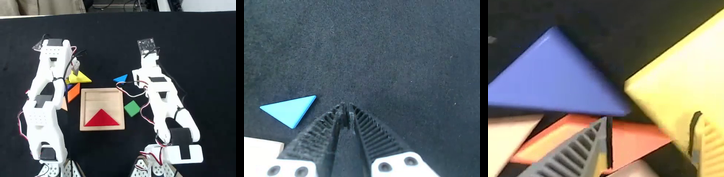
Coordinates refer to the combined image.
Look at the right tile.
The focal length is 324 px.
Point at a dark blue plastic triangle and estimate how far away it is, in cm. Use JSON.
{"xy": [553, 78], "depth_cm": 14.1}
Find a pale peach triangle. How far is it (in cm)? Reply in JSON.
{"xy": [492, 143], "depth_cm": 16.0}
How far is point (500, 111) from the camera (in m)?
0.156
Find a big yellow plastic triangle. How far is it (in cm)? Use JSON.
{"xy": [707, 64], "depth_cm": 13.5}
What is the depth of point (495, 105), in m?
0.154
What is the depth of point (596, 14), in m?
0.132
